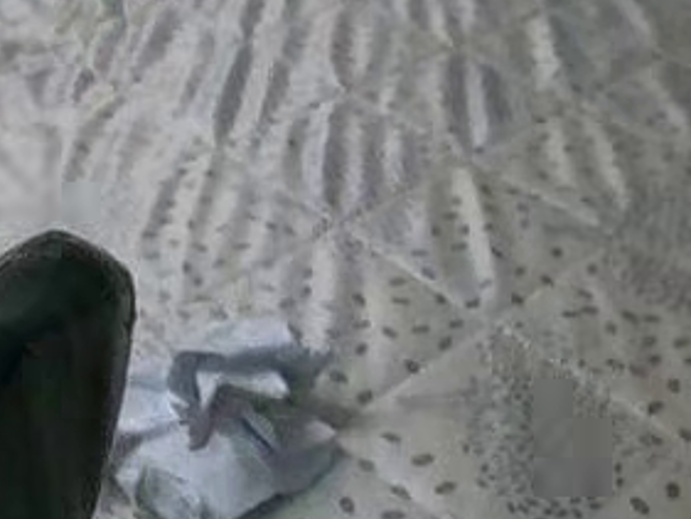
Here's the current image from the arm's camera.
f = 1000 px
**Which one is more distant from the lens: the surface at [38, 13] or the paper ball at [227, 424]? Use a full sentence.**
Comparing the surface at [38, 13] with the paper ball at [227, 424], the object at greater depth is the surface at [38, 13].

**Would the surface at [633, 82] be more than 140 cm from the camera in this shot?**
No.

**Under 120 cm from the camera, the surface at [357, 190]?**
Yes.

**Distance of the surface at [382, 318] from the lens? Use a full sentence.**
The camera sees the surface at [382, 318] at a depth of 45.2 cm.

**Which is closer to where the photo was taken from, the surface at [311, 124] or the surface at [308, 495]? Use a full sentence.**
Between the surface at [311, 124] and the surface at [308, 495], the one closer to the camera is the surface at [308, 495].

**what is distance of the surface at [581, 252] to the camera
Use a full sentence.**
The surface at [581, 252] has a depth from the camera of 48.8 cm.

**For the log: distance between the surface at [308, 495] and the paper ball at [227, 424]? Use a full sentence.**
Measured in 3D, the distance from the surface at [308, 495] to the paper ball at [227, 424] is 4.2 cm.

